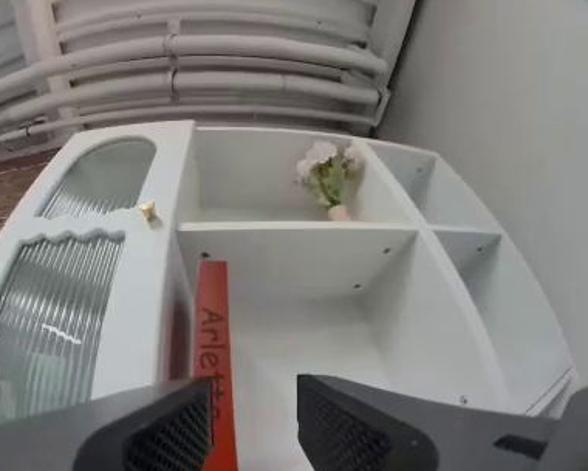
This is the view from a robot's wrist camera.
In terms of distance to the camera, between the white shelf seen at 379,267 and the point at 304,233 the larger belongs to the white shelf seen at 379,267.
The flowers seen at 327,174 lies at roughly 21 inches from the camera.
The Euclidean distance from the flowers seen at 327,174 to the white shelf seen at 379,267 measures 9 inches.
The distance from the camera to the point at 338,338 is 19 inches.
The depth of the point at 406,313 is 16 inches.
